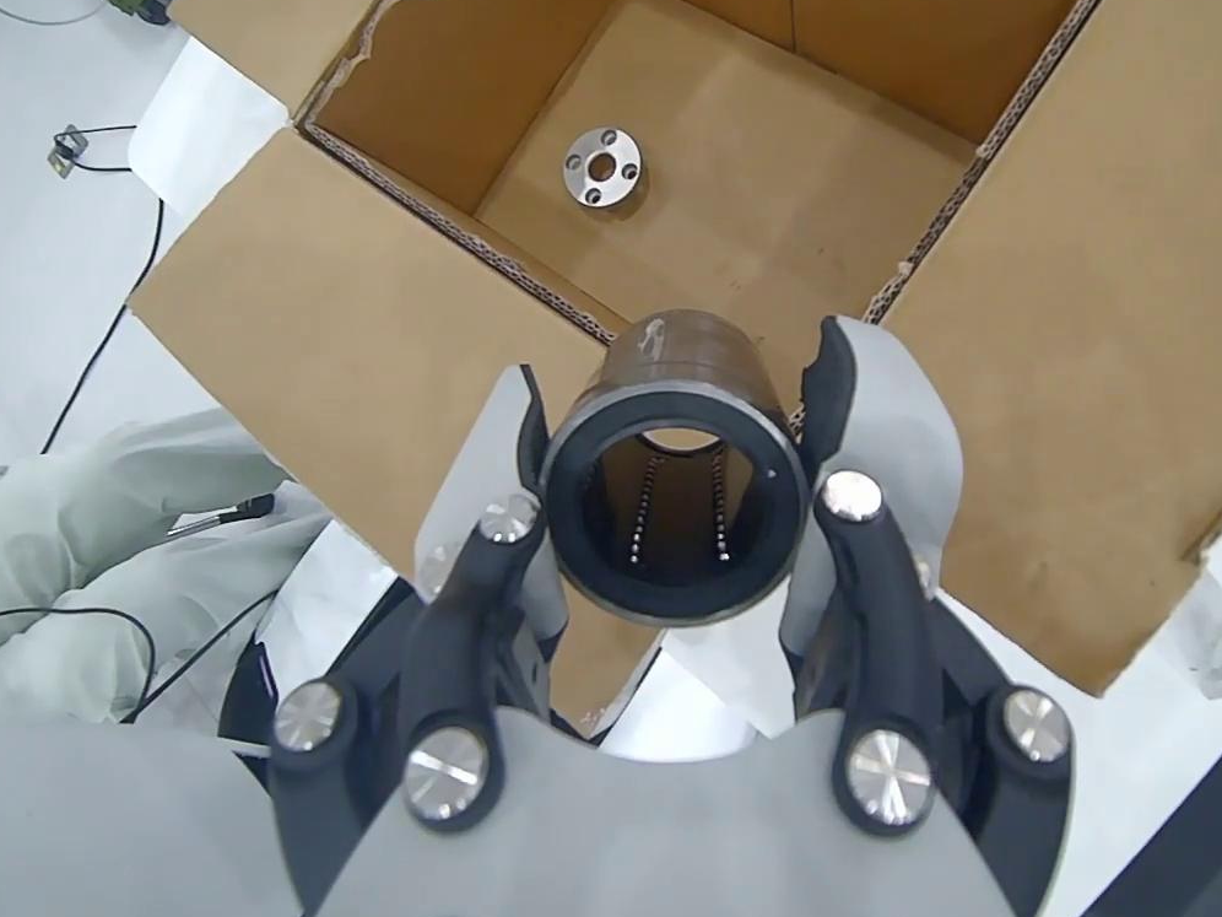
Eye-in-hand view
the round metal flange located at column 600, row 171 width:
5.6 cm
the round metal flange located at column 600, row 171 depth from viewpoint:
40.8 cm
